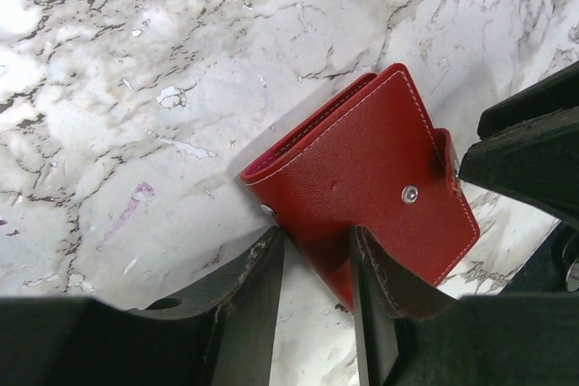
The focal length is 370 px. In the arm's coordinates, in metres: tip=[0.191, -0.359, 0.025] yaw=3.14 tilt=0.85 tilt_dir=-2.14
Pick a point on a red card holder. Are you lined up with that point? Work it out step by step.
Red card holder: pixel (358, 169)
Spot straight below the gripper: (318, 234)
Gap right in the image ≈ 0.016 m
Gap up in the image ≈ 0.026 m
Image right, in the arm's axes = (cos(yaw), sin(yaw)) = (cos(3.14), sin(3.14)) = (-1.000, 0.002)
Image up, in the arm's axes = (-sin(yaw), cos(yaw)) = (-0.002, -1.000)
Move = gap right * image right + gap up * image up = 0.016 * (-1.000, 0.002) + 0.026 * (-0.002, -1.000) = (-0.016, -0.026) m
Target = tip + move = (0.191, -0.359) + (-0.016, -0.026) = (0.175, -0.385) m
Distance to move = sqrt((-0.016)^2 + (-0.026)^2) = 0.031 m
Lined up (within 0.02 m)? 0.031 >= 0.02, so no
